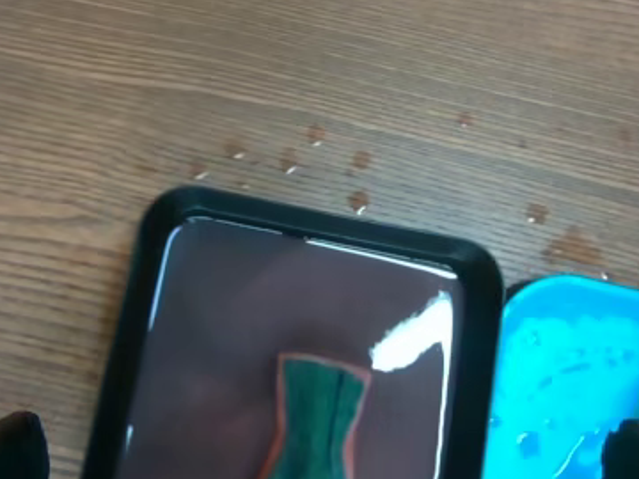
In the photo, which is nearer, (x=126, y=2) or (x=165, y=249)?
(x=165, y=249)

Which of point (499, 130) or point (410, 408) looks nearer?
point (410, 408)

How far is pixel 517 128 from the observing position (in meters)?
0.36

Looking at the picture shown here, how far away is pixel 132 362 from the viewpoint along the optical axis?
0.30 m

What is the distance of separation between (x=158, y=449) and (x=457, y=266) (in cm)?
18.6

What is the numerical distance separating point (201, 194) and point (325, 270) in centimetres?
8.0

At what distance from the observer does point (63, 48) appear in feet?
1.12

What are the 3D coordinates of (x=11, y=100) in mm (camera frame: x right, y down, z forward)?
(-177, -80, 331)

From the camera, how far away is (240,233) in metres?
0.32

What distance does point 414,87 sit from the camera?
357 millimetres

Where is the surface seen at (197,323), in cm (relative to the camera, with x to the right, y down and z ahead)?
(-6.5, 4.5, 31.1)

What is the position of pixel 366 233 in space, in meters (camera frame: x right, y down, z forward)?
(0.025, -0.003, 0.309)

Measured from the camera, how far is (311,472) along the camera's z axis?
0.28 m

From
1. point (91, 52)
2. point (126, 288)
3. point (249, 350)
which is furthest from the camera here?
point (91, 52)

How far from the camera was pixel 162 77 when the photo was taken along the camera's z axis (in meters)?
0.34

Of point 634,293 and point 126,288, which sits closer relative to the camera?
point 126,288

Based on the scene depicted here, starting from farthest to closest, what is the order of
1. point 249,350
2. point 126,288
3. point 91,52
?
point 91,52, point 249,350, point 126,288

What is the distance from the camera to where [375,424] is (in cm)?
31.1

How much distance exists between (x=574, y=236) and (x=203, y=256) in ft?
0.72

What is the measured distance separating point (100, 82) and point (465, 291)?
0.24 metres

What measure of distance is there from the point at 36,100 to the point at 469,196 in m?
0.26

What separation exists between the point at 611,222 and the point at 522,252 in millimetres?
62

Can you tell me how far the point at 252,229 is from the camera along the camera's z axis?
0.32 metres
